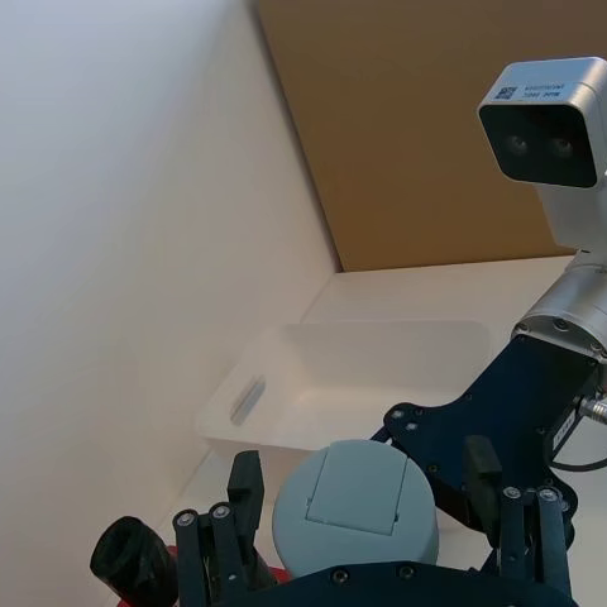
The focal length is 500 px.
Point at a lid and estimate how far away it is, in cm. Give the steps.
Pixel: (355, 507)
Edge pixels: (274, 512), (432, 497)
Size in pixels = √((432 − 274)² + (512 − 497)²) = 159 px
Real size ≈ 5.1 cm
Depth = focal length × real size ÷ size in pixels = 500 × 5.1 ÷ 159 = 16.0 cm
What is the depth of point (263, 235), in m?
0.799
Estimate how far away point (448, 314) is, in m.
0.780
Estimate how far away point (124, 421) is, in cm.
55.1
